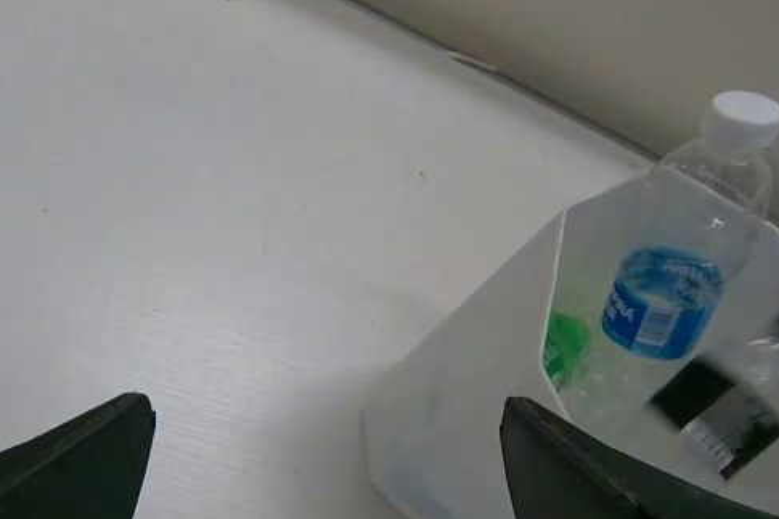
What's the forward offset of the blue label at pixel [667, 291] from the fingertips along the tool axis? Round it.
approximately 16 centimetres

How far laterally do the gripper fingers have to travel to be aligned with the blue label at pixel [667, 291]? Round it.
19 centimetres to the right

